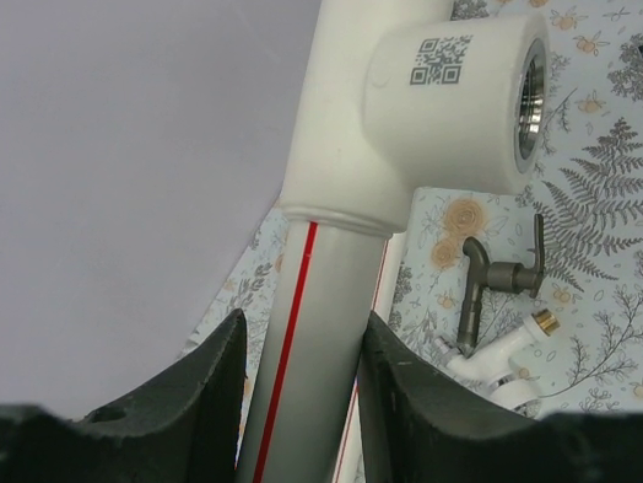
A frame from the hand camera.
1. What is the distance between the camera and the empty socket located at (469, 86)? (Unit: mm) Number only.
93
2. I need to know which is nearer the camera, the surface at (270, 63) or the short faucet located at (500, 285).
short faucet located at (500, 285)
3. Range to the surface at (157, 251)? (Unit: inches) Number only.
23.5
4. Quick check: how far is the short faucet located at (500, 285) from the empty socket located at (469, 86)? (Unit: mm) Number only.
386
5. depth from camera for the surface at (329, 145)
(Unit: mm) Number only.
110
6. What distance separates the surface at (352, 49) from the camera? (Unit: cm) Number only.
11.1
